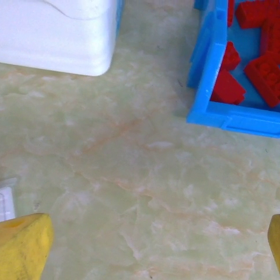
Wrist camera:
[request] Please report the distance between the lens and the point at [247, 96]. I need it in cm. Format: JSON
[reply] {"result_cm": 29.2}
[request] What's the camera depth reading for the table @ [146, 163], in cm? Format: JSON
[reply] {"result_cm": 26.2}
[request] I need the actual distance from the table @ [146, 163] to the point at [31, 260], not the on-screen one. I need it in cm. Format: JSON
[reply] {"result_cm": 18.5}
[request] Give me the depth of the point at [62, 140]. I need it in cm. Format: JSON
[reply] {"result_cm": 26.7}
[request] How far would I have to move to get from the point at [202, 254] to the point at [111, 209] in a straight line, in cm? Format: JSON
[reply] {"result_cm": 10.7}
